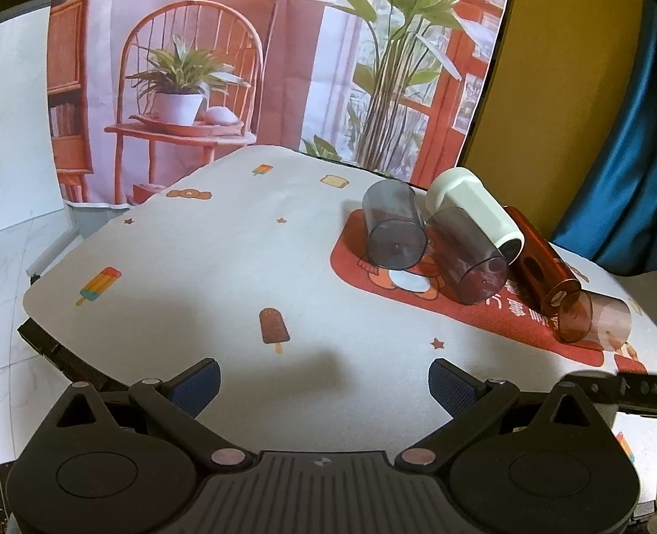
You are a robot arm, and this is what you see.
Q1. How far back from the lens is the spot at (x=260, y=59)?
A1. about 60.1 centimeters

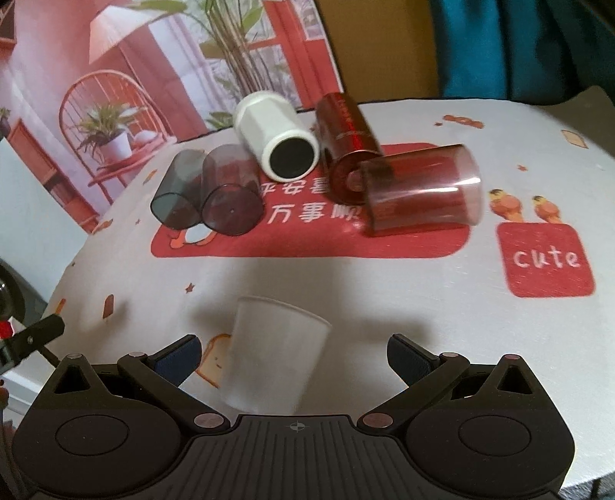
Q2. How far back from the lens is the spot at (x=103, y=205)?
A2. about 93.6 centimeters

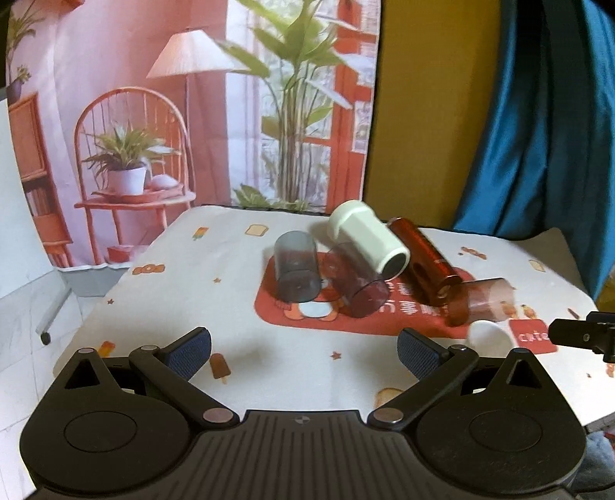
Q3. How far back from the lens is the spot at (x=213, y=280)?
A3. about 43.0 centimeters

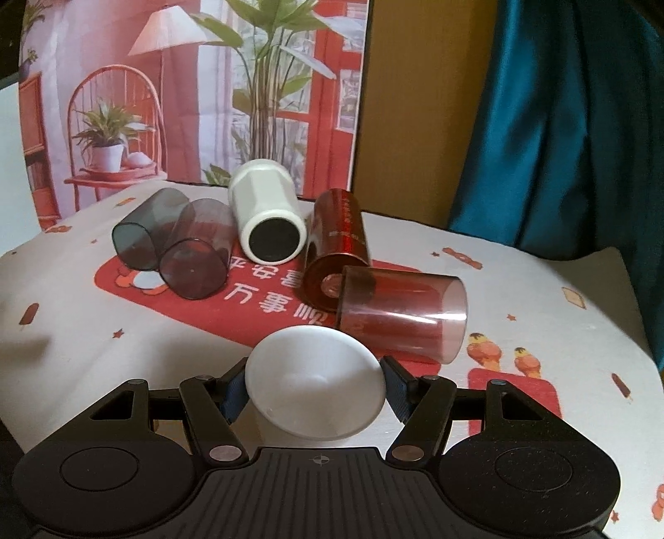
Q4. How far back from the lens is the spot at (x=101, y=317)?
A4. about 23.6 centimeters

